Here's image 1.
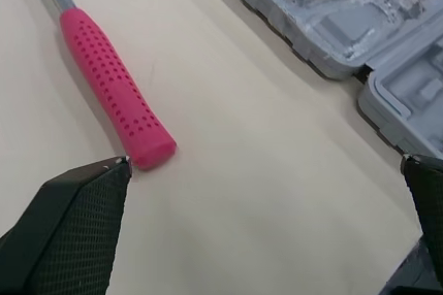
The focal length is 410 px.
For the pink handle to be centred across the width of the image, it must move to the right.
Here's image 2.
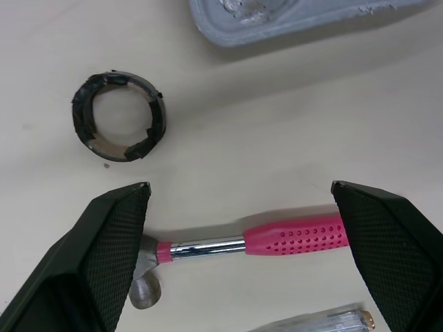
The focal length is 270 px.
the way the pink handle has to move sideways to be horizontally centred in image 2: left.
